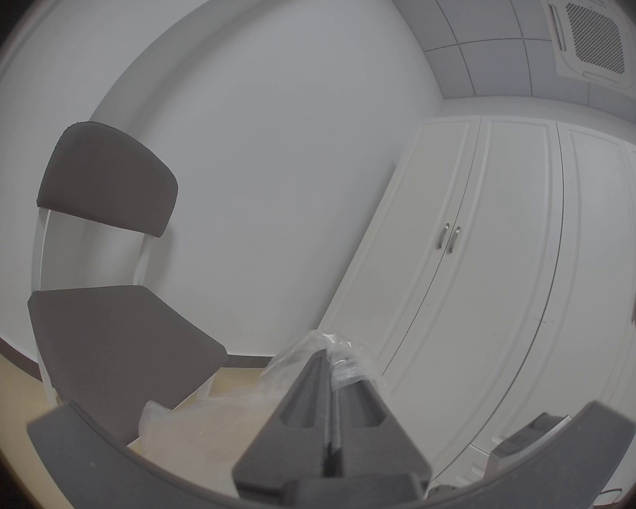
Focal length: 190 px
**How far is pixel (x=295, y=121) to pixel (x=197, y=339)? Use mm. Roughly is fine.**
905

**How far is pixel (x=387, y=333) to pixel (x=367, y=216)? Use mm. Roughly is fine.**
762

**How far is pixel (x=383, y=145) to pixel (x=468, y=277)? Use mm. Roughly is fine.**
985

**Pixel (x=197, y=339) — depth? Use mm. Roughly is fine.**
408

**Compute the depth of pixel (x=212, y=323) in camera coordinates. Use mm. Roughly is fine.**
796

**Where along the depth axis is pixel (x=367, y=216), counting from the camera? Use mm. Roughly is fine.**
1192

